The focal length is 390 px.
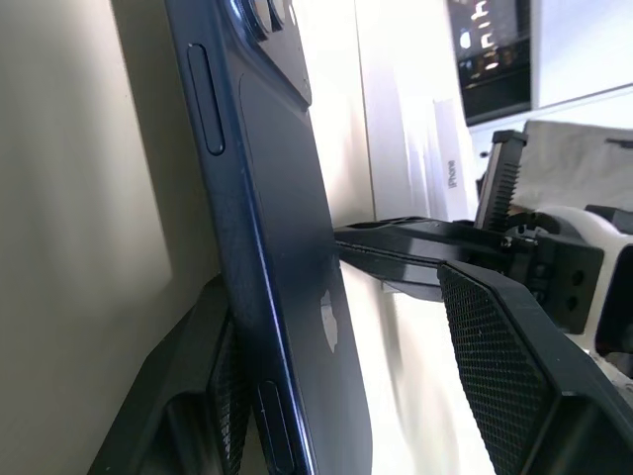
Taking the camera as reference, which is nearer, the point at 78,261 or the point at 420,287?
the point at 78,261

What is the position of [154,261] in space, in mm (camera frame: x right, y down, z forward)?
(-31, 4, 75)

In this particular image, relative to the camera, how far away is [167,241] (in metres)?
0.078

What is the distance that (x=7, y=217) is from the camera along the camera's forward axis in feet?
0.188

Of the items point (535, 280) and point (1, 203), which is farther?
point (535, 280)

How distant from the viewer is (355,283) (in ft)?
0.530

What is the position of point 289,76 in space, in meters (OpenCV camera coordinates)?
(-0.007, -0.047, 0.111)

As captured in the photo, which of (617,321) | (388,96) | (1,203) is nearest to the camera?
(1,203)

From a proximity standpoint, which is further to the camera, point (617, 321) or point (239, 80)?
point (617, 321)

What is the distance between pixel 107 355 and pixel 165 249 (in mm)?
22

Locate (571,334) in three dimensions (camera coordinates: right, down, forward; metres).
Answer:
(0.097, 0.035, 0.145)

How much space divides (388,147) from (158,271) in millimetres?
172

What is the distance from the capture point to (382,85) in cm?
22.4

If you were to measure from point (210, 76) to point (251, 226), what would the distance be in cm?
2.7

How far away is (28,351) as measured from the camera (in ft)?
0.191

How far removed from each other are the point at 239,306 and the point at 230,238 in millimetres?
12

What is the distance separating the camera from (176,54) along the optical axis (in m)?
0.066

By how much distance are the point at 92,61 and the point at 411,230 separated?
0.110 m

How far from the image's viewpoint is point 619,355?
13.2 centimetres

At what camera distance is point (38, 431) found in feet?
0.191

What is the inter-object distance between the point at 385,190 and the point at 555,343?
0.162 metres

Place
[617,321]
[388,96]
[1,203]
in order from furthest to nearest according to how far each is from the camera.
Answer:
[388,96], [617,321], [1,203]

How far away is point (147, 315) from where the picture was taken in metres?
0.072
